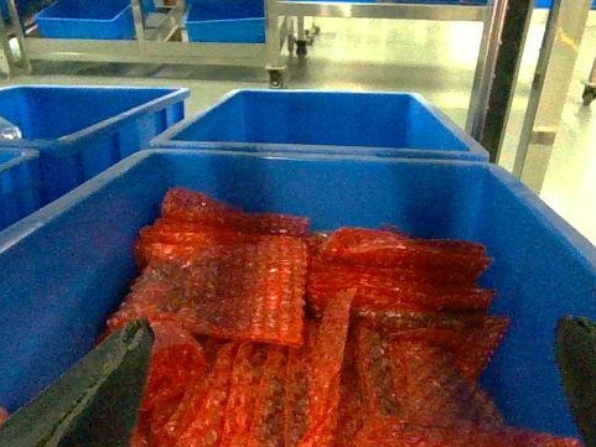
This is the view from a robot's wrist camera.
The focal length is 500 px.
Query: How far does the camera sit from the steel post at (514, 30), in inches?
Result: The steel post at (514, 30) appears at a camera distance of 27.6 in.
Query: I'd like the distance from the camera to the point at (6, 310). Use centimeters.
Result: The point at (6, 310) sits 27.5 cm from the camera.
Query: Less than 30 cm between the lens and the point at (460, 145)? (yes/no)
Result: No
